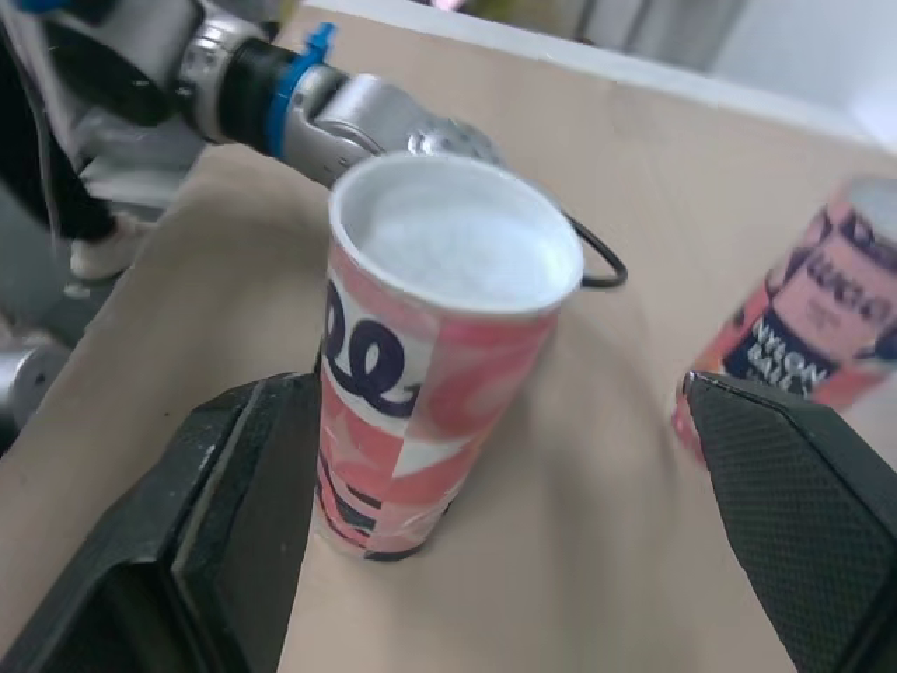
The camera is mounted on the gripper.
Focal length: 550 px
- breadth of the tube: 6 cm
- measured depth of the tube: 14 cm
